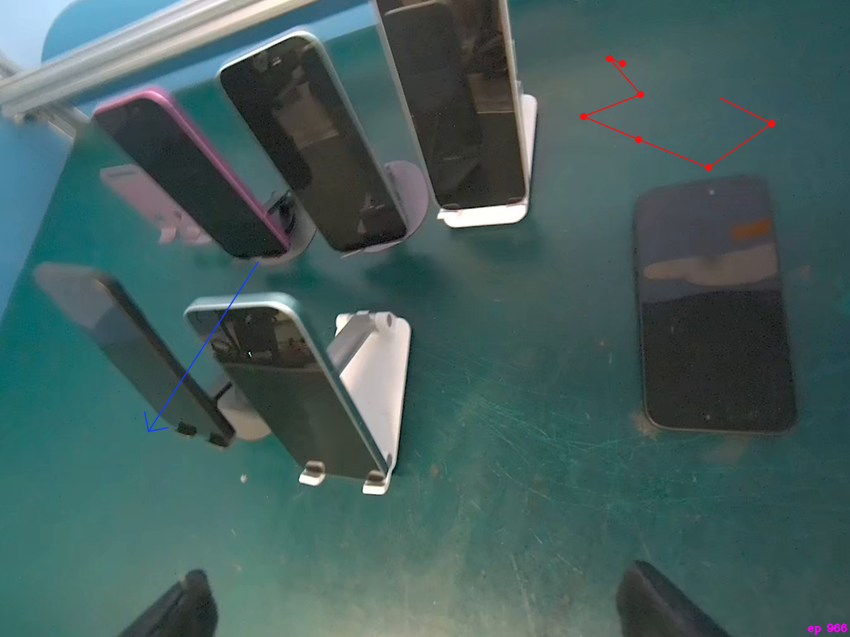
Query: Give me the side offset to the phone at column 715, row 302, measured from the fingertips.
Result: 7.2 inches to the right
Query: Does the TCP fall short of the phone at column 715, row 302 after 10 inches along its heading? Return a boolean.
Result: false
